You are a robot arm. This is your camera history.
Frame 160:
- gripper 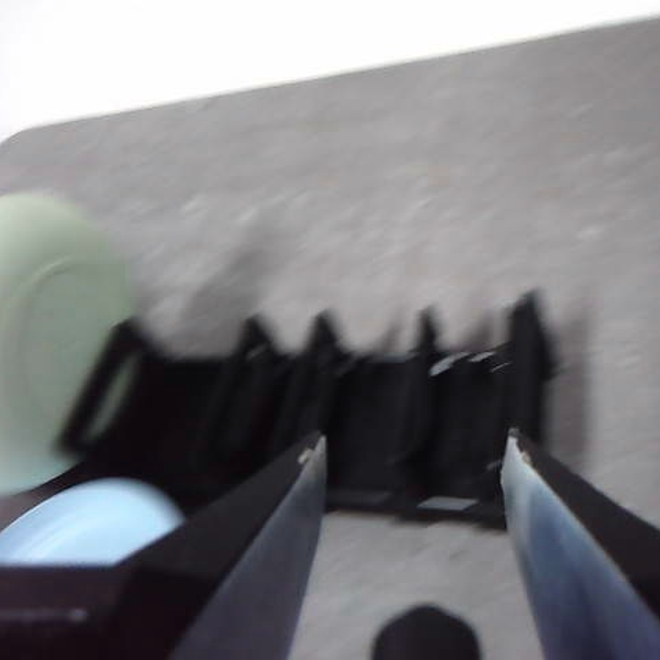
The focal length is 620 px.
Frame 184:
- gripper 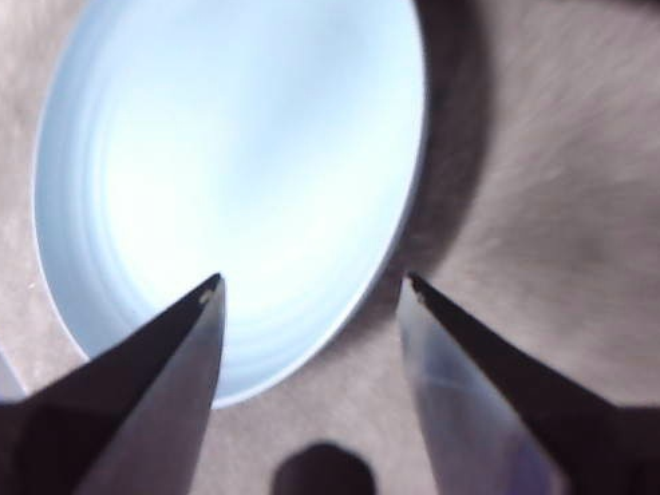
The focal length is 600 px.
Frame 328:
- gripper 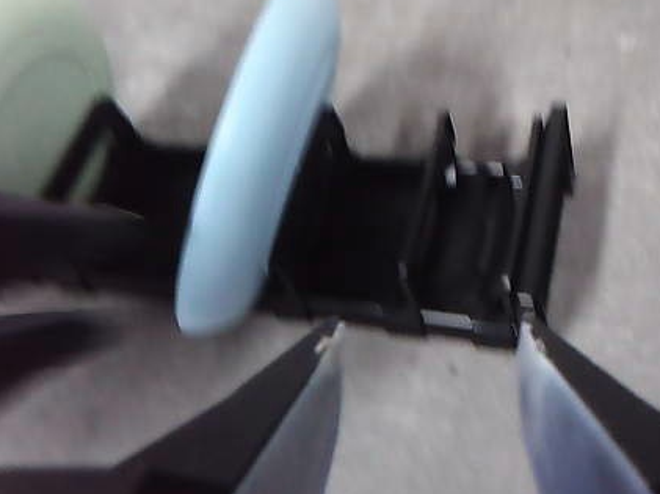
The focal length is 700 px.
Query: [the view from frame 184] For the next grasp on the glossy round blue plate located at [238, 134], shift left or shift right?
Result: Looks like left.
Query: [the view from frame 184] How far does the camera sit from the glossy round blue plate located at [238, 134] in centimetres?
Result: About 24.9 cm.
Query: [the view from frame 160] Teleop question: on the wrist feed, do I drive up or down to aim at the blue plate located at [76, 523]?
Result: Needs to go down.
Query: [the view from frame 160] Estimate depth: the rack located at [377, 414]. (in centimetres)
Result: Looks like 42.0 cm.
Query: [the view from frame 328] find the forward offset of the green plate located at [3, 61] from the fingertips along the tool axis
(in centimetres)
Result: Around 28.9 cm forward.
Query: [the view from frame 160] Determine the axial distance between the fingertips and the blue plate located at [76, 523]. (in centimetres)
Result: I'd say 24.7 cm.
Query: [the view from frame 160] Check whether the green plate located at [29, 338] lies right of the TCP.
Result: No
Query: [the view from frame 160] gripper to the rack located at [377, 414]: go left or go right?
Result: Hmm, left.
